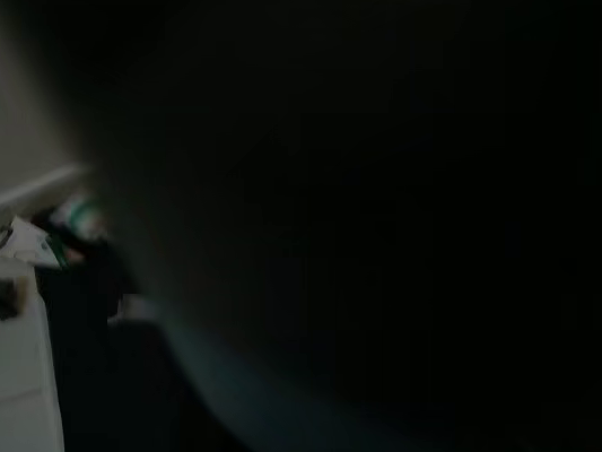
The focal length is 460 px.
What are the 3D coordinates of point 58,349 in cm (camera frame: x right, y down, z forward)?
(-46.0, 23.4, 85.0)

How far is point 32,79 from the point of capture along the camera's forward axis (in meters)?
0.59

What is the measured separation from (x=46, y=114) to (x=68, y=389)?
497 millimetres

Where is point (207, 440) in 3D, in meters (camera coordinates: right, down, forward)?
(-0.014, 0.032, 0.067)

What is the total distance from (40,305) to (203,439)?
960mm

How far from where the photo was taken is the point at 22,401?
0.85m

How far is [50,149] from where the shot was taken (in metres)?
0.74

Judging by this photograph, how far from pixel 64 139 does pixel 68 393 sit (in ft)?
1.52

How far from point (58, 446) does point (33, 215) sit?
444mm

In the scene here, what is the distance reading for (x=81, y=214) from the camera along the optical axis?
2.679ft

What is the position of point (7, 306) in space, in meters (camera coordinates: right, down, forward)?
(-0.576, 0.158, 0.879)

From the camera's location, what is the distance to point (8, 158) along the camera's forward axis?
734 millimetres

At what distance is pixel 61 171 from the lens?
2.638ft

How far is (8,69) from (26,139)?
16.6 centimetres

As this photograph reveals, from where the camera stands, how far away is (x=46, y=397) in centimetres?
83.8

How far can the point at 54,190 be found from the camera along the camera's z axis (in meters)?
0.85

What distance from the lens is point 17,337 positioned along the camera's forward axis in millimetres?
881
